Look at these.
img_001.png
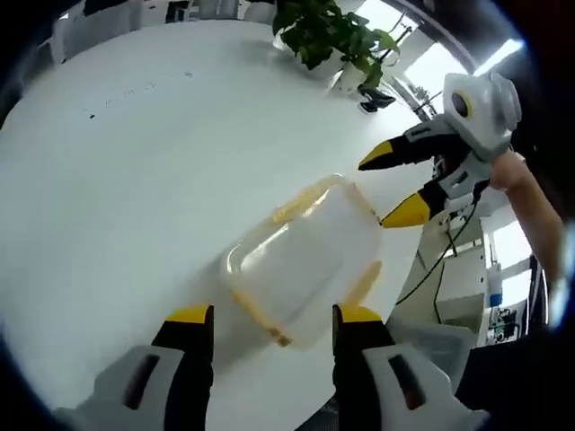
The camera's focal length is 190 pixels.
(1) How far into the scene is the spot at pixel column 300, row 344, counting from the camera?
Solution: 0.196 meters.
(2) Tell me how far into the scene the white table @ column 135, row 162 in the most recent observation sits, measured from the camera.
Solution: 0.186 meters.
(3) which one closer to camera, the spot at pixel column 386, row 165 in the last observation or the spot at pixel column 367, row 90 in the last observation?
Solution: The spot at pixel column 386, row 165 in the last observation.
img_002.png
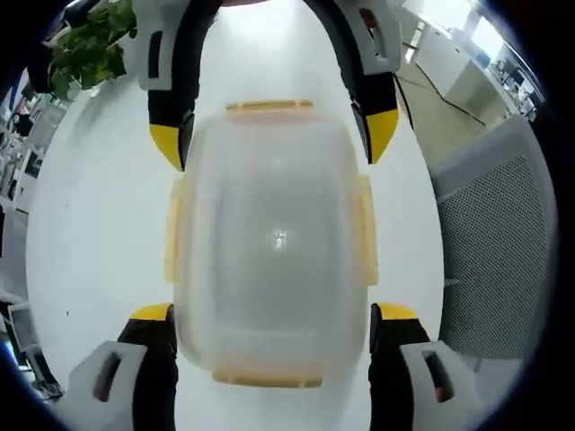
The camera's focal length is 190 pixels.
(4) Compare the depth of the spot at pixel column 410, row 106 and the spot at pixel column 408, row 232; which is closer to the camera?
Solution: The spot at pixel column 408, row 232.
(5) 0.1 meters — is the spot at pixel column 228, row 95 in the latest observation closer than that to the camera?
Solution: No.
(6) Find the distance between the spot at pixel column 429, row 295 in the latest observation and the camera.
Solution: 0.149 meters.
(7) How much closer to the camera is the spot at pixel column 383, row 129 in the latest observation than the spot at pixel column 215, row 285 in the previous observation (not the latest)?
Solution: 0.094 meters.
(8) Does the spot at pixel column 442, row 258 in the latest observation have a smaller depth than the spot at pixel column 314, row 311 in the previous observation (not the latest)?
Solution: Yes.
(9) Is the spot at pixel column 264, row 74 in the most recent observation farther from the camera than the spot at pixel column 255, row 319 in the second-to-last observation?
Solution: Yes.
